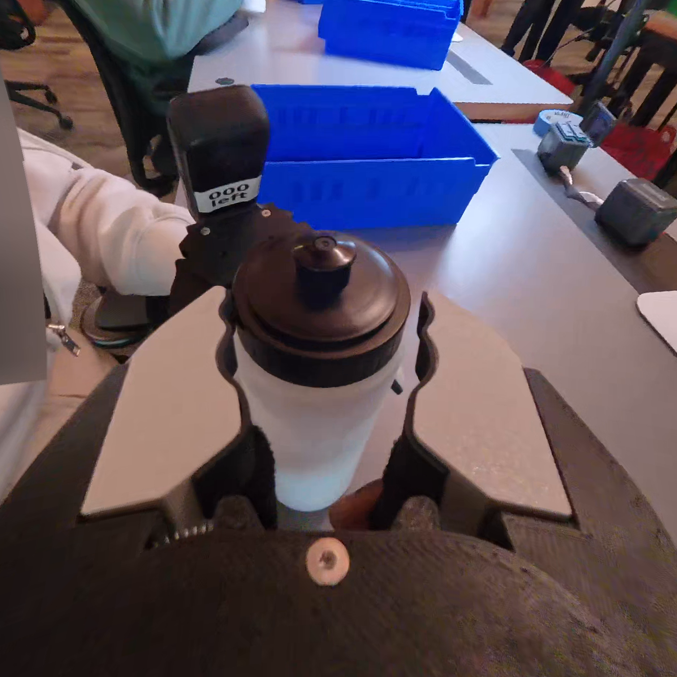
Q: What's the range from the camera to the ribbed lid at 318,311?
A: 11.8 cm
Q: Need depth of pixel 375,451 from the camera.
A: 30.6 cm
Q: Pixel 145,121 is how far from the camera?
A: 93.8 cm
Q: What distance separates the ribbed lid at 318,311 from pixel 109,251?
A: 29.7 cm
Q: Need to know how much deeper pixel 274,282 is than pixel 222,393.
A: 4.2 cm
